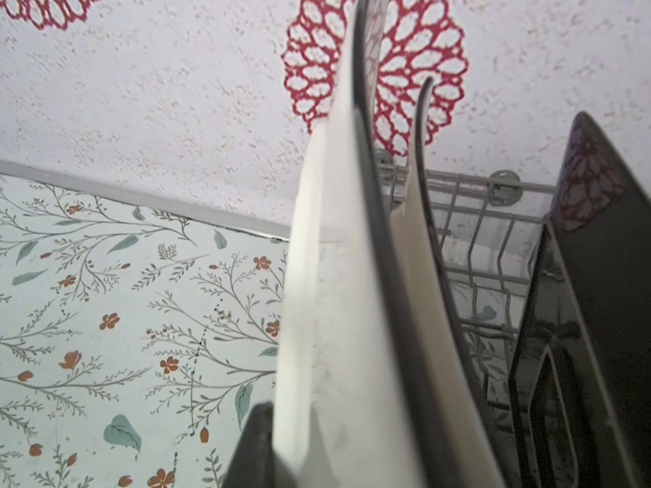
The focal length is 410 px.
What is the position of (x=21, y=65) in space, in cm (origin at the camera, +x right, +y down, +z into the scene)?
(-36.4, -20.0, 45.4)

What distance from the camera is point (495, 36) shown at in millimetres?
327

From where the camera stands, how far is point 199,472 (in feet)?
0.95

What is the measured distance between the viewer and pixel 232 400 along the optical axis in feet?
1.07

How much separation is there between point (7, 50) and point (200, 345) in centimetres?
40.7

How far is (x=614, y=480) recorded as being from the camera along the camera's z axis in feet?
0.49

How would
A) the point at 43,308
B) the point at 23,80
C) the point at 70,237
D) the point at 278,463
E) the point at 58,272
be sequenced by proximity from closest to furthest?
1. the point at 278,463
2. the point at 43,308
3. the point at 58,272
4. the point at 70,237
5. the point at 23,80

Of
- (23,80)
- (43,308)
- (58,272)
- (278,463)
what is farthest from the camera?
(23,80)

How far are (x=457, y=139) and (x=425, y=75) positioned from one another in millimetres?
67

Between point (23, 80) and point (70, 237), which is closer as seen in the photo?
point (70, 237)

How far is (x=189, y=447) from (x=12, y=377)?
15.6cm

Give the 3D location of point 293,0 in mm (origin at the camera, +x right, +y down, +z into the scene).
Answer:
(-29, -204, 344)

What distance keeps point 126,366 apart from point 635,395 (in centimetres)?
32.9

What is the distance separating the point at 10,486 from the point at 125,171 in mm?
341

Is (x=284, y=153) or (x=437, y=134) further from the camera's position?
(x=284, y=153)

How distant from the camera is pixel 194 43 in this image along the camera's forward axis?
39.1cm

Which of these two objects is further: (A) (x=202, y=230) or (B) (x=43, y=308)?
(A) (x=202, y=230)

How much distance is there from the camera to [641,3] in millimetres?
292

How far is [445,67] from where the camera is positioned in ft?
1.16

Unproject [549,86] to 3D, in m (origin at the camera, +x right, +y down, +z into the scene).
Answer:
(0.187, -0.125, 0.342)

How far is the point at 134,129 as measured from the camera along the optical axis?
18.67 inches

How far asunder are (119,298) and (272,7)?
0.944 feet

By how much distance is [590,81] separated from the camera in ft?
1.09
